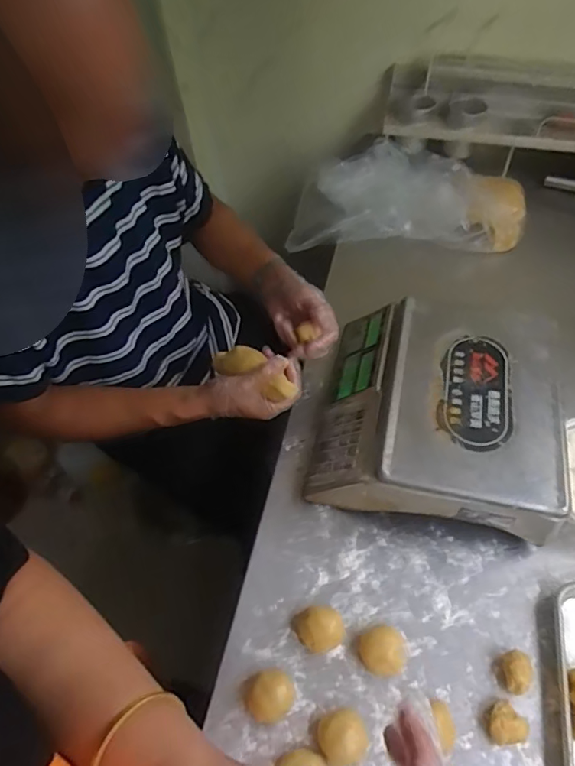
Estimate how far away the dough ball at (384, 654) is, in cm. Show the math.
Endpoints: (381, 624), (381, 676)
Physical size ≈ 6.3 cm
Size in pixels = 676 − 624 = 52 px
Focal length ≈ 510 px
Depth = focal length × physical size / size in pixels = 510 × 6.3 / 52 = 61.8 cm
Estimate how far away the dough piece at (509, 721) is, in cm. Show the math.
Endpoints: (504, 700), (504, 746)
Physical size ≈ 5.2 cm
Size in pixels = 746 − 700 = 46 px
Depth = focal length × physical size / size in pixels = 510 × 5.2 / 46 = 57.7 cm
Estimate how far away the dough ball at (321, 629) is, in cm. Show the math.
Endpoints: (292, 629), (344, 629)
Physical size ≈ 6.5 cm
Size in pixels = 344 − 292 = 52 px
Depth = focal length × physical size / size in pixels = 510 × 6.5 / 52 = 63.8 cm
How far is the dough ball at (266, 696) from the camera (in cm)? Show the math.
Endpoints: (269, 668), (269, 724)
Physical size ≈ 6.5 cm
Size in pixels = 724 − 668 = 56 px
Depth = focal length × physical size / size in pixels = 510 × 6.5 / 56 = 59.2 cm
